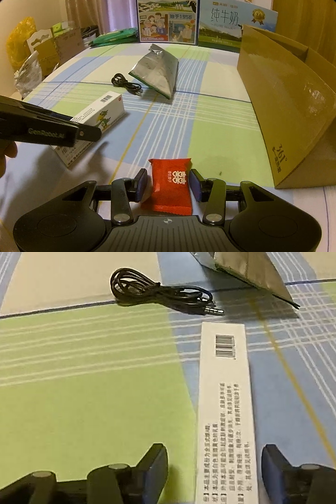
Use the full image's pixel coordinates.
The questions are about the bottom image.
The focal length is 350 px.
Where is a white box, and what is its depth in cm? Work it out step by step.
Position in the image: (225, 423)
Edges: (197, 431), (255, 431)
Size in pixels = 255 − 197 = 58 px
True size ≈ 2.5 cm
Distance = focal length × true size / size in pixels = 350 × 2.5 / 58 = 15.1 cm
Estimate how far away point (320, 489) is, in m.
0.088
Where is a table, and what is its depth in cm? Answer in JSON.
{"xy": [32, 358], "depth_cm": 22.8}
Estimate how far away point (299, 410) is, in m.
0.216
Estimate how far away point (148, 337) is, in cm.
25.0
